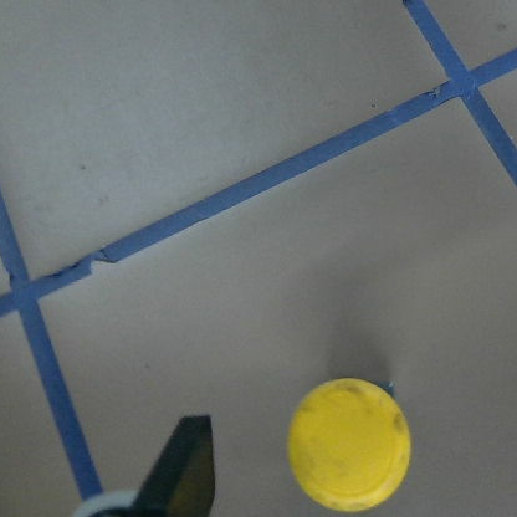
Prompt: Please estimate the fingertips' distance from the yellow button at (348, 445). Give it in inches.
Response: about 1.0 inches

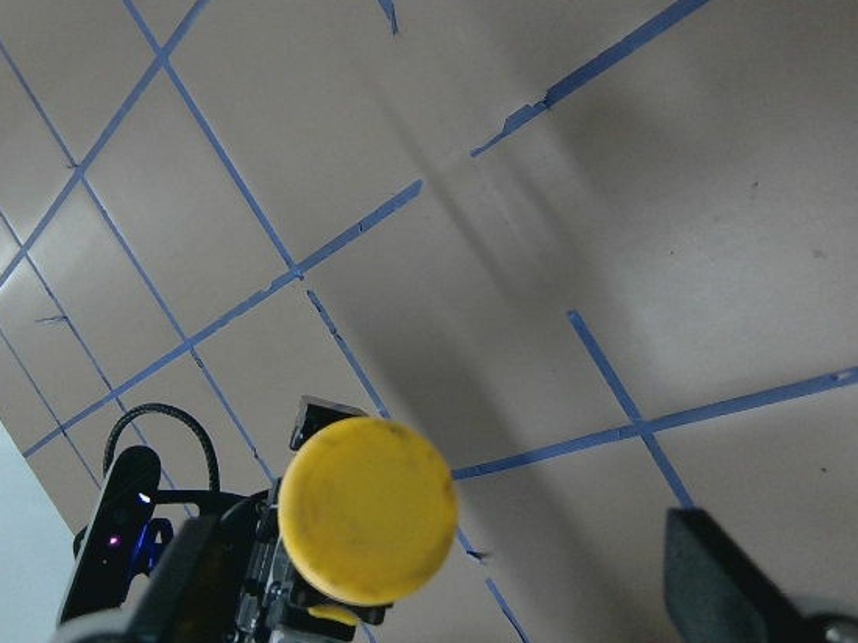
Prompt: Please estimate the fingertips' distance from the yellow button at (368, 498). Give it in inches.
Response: about 3.4 inches

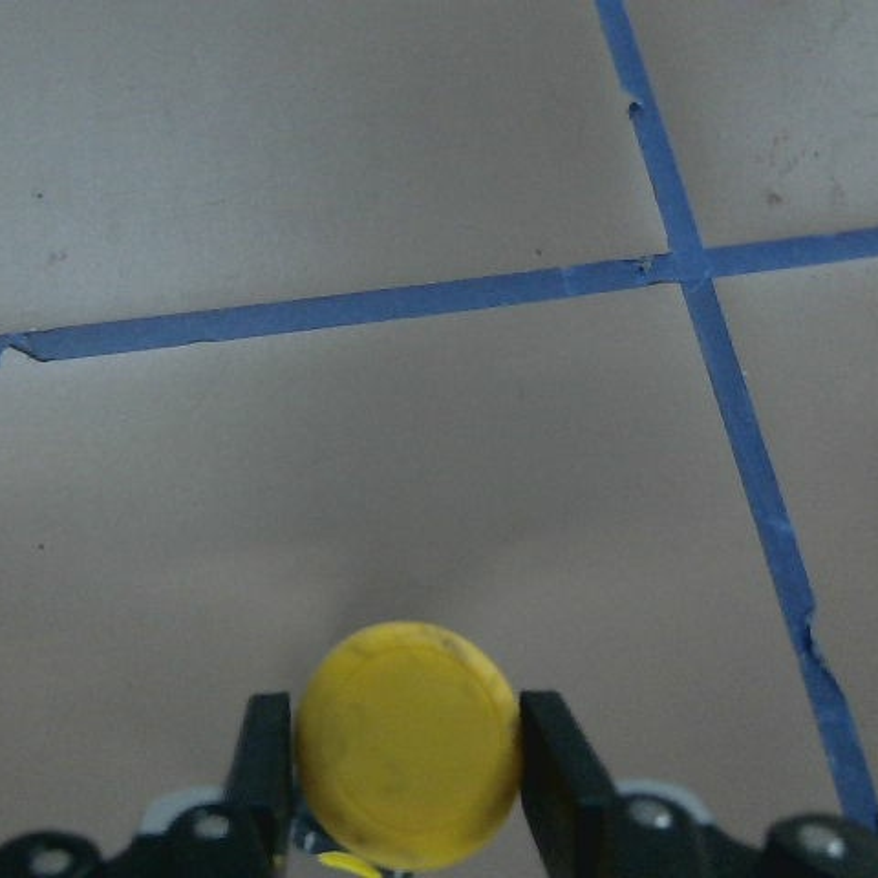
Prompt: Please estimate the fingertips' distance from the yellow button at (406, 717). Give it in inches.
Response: about 0.9 inches

